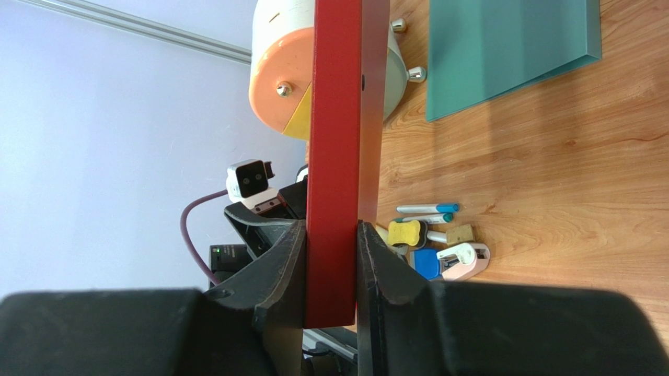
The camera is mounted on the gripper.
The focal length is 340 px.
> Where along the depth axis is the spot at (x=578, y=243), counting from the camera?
The spot at (x=578, y=243) sits about 31.0 cm away.
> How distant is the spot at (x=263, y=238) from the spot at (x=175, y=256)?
Just about 57.7 cm.
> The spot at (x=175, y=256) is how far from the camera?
83.4 cm.
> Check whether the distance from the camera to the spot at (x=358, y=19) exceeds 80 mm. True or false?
true
